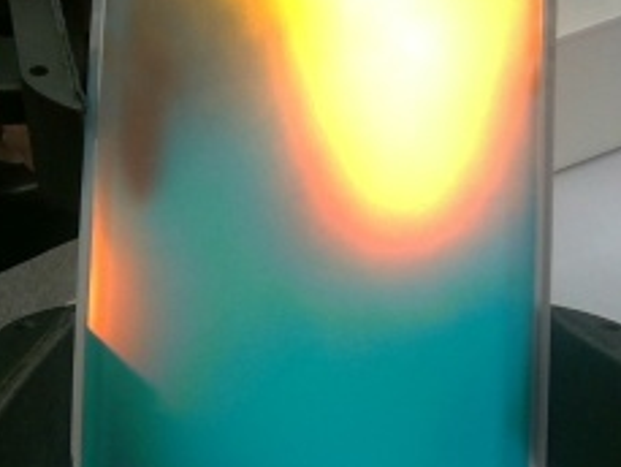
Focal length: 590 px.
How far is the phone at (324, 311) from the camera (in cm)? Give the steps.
Physical size ≈ 6.7 cm
Edge pixels: (78, 307), (545, 315)
Size in the image = √((545 − 78)² + (315 − 307)²) = 467 px
Distance = focal length × physical size / size in the image = 590 × 6.7 / 467 = 8.5 cm
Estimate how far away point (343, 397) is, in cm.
8.4
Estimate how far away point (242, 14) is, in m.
0.086
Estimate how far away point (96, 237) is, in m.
0.085
